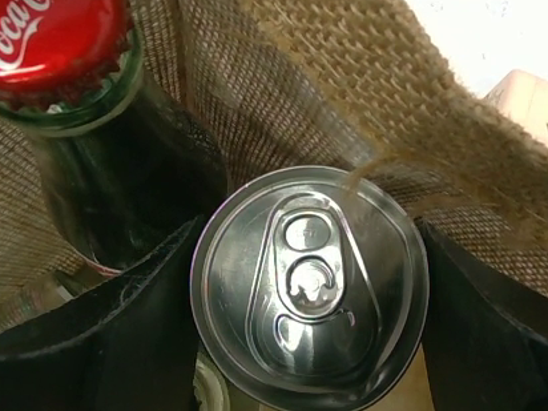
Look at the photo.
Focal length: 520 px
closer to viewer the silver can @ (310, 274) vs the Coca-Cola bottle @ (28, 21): The Coca-Cola bottle.
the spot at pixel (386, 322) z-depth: 0.115 metres.
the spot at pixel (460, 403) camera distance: 0.100 metres.
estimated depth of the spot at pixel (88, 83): 0.086 metres.
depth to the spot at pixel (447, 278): 0.108 metres.
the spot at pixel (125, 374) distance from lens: 0.087 metres.
